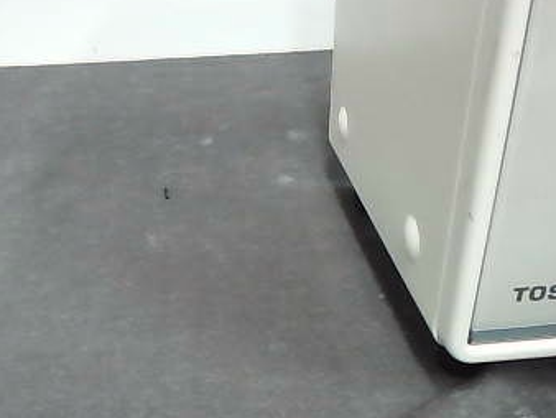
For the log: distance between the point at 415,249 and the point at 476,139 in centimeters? around 7.2 cm
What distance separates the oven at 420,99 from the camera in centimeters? around 28.9 cm
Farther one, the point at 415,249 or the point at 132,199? the point at 132,199
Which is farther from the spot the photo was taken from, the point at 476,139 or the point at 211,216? the point at 211,216
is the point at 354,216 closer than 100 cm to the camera yep
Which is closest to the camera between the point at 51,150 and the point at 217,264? the point at 217,264
